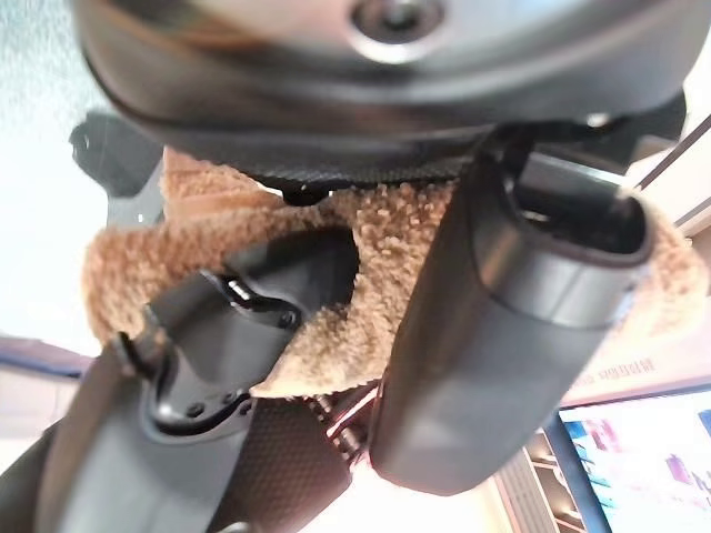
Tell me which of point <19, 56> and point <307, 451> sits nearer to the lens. The closer one is point <307, 451>.
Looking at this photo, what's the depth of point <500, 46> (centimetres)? That's 4.1 cm.
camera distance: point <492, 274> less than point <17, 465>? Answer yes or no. yes
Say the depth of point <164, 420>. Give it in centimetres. Approximately 10.0 cm.
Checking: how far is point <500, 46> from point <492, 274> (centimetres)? approx 3.1 cm
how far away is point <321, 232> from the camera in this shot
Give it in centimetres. I'd estimate 9.6 cm.
